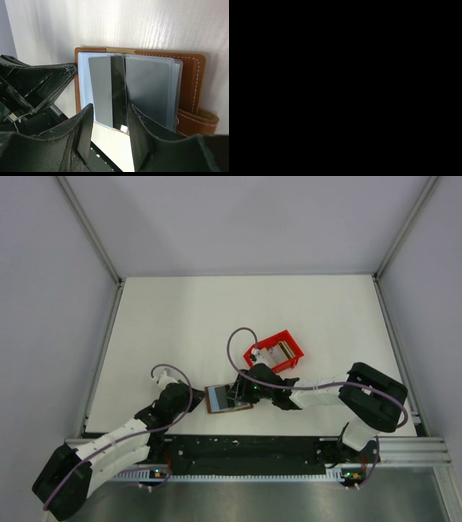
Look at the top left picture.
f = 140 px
Which side of the fingers is the card holder at pixel (189, 79) on, and how far over?
A) left: 6 cm B) right: 6 cm
-> B
Tell me how far into the scene the card holder at pixel (189, 79) sits, measured from the camera.
A) 5 cm B) 50 cm C) 23 cm D) 11 cm
-> D
